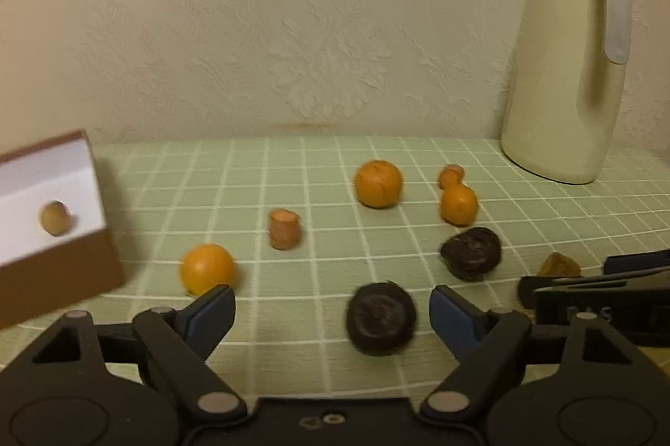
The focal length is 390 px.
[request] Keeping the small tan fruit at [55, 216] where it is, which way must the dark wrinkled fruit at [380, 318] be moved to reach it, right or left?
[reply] left
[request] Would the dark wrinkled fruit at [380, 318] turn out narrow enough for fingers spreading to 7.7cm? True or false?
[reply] true
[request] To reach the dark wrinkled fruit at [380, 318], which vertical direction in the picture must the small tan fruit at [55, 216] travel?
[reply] down
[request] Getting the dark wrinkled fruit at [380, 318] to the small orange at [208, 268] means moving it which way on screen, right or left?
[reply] left
